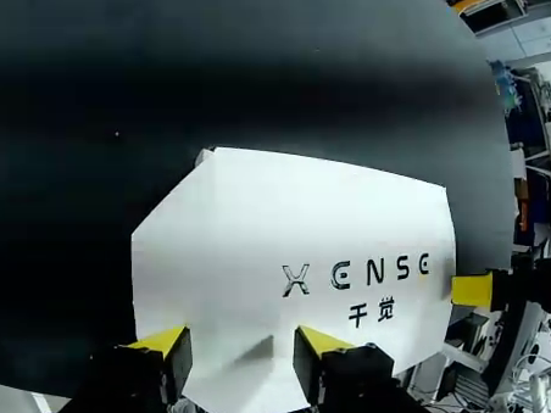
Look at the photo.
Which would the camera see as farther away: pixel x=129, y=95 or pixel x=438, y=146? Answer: Pixel x=438, y=146.
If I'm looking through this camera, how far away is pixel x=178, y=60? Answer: About 144 mm.
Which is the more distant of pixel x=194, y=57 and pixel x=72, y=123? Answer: Pixel x=194, y=57.
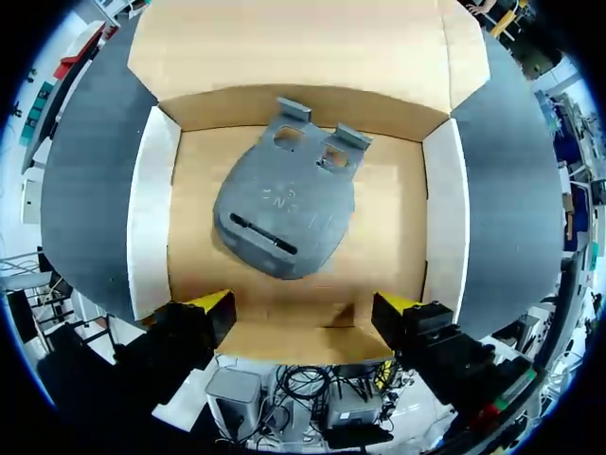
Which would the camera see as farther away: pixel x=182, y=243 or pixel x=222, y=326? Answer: Pixel x=182, y=243.
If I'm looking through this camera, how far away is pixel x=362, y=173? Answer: About 125 mm.
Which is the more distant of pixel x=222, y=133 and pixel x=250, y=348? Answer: Pixel x=222, y=133.
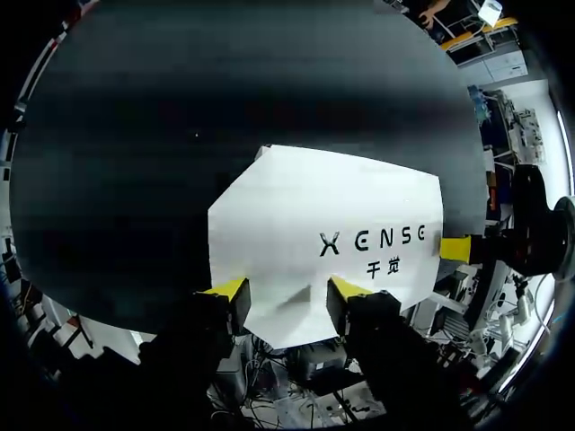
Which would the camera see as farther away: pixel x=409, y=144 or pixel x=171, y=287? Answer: Pixel x=409, y=144.
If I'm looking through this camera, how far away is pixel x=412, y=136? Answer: About 204 mm.
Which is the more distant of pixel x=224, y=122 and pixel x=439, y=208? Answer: Pixel x=439, y=208.
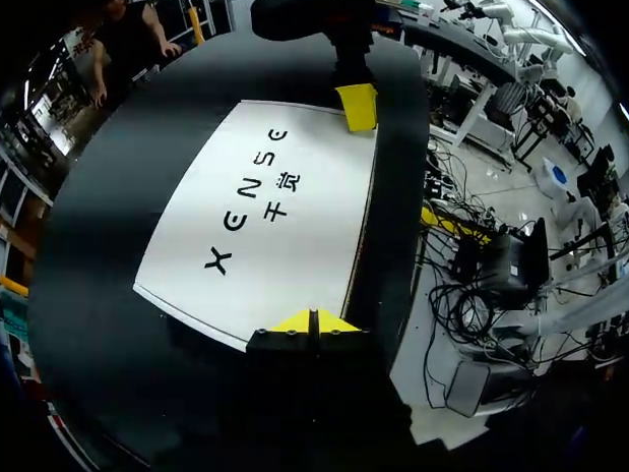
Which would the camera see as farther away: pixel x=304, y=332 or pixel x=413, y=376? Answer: Pixel x=413, y=376.
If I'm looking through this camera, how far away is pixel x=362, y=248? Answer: About 164 mm.
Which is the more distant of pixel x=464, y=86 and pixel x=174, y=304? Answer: Pixel x=464, y=86.
